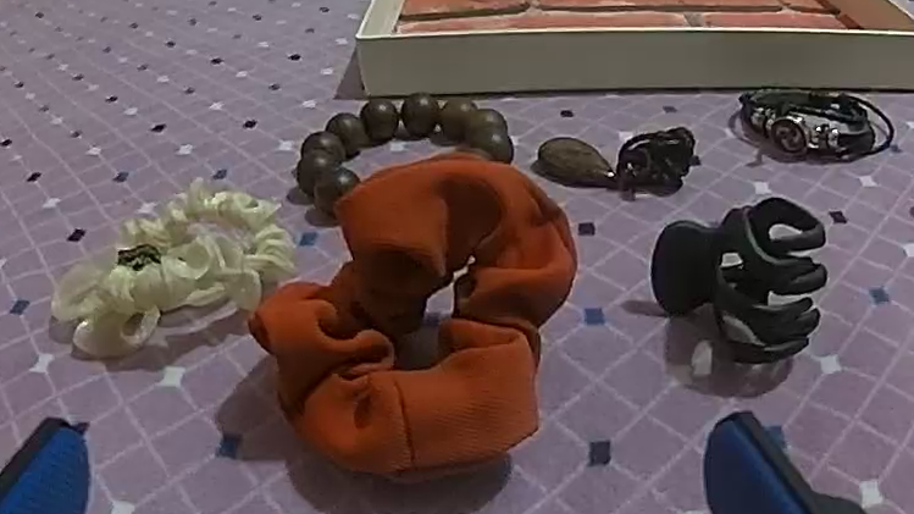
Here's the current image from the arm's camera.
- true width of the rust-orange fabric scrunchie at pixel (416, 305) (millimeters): 63
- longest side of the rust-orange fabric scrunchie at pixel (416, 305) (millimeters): 94
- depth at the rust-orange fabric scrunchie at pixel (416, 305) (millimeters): 212
